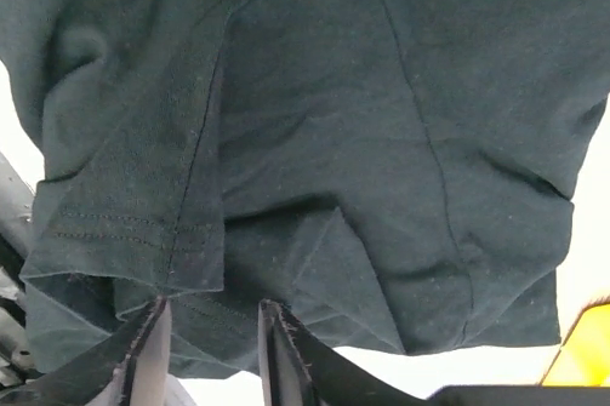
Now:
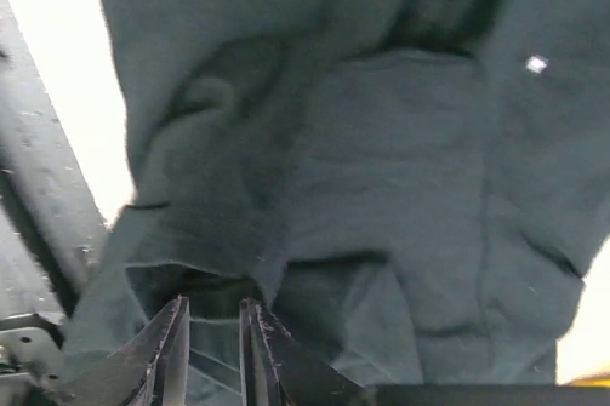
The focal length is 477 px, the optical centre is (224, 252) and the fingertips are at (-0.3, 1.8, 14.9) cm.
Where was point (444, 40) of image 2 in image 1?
out of view
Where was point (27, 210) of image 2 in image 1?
out of view
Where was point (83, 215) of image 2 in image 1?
[13, 182]
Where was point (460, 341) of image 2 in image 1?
[434, 281]
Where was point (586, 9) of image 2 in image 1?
out of view
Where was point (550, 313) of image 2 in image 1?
[537, 241]
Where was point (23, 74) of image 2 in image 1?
out of view
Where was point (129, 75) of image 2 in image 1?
out of view
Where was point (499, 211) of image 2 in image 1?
[444, 134]
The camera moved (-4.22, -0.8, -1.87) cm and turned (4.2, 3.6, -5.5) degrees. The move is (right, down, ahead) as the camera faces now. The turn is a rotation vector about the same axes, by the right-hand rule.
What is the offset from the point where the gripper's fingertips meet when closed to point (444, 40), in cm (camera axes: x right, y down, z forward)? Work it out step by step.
Match in image 1: out of view, so can't triangulate
Estimated depth ≈ 16.4 cm
Right of the camera ≈ 7.7 cm
Down from the camera ≈ -7.4 cm
From the fingertips = (right, down, depth) - fingertips = (7.7, -7.4, 16.4) - (-0.3, 1.8, 14.9) = (8.0, -9.2, 1.5) cm
If I closed now, would that point be between the fingertips? no
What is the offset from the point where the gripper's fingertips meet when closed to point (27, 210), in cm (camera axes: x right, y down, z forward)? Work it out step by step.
Match in image 1: out of view, so can't triangulate
Estimated depth ≈ 23.8 cm
Right of the camera = (x - centre x) · depth / focal length = (27 - 224) · 23.8 / 477 = -9.8 cm
Down from the camera = (y - centre y) · depth / focal length = (210 - 252) · 23.8 / 477 = -2.1 cm
From the fingertips = (right, down, depth) - fingertips = (-9.8, -2.1, 23.8) - (-0.3, 1.8, 14.9) = (-9.5, -3.9, 8.9) cm
If I closed now, would that point be between the fingertips? no
